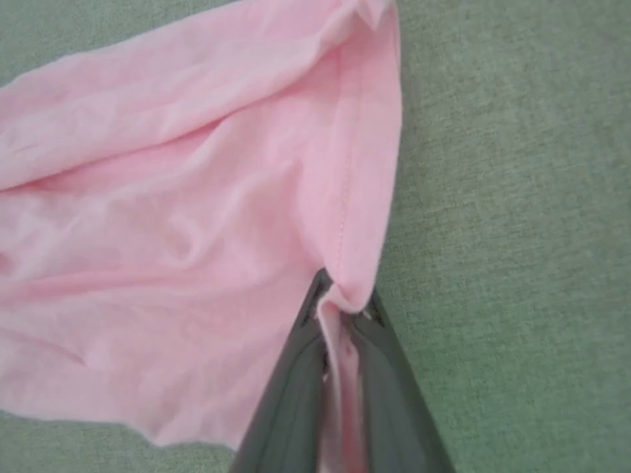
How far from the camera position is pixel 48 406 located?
6.05 inches

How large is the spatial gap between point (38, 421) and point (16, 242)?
93 millimetres

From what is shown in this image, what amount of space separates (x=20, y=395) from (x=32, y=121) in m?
0.14

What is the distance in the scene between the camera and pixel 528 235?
10.2 centimetres

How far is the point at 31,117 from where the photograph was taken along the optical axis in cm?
17.8

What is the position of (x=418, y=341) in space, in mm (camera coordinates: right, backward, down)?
(36, -108, 37)

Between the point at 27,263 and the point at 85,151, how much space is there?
0.06 m

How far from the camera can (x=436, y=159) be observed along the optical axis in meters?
0.11

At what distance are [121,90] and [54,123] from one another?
0.134ft

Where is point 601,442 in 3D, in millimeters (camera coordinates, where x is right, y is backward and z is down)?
(91, -88, 65)

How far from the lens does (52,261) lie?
152 mm

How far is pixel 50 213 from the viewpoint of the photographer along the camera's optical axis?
163 millimetres

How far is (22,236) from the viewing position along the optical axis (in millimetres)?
163

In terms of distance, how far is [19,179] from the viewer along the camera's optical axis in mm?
170

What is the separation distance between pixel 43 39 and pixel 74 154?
7.7 centimetres

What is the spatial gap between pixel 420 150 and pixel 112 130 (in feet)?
0.44

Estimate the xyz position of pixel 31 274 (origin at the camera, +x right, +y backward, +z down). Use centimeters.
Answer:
(-13.0, -15.6, 1.8)

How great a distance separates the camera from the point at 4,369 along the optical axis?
160 mm
